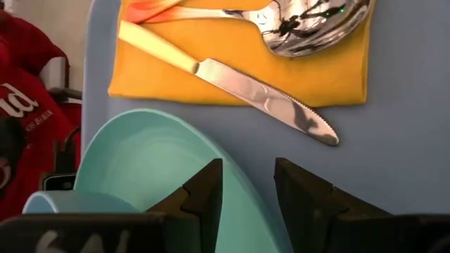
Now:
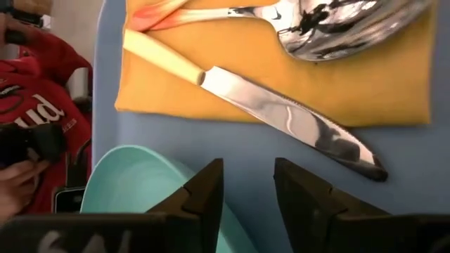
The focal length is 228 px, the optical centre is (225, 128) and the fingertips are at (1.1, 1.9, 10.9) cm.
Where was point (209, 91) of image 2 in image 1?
[203, 79]
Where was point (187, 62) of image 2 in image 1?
[182, 53]
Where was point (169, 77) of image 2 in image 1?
[164, 66]
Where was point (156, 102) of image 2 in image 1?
[151, 88]
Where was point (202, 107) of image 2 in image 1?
[197, 93]
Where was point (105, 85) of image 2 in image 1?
[97, 72]
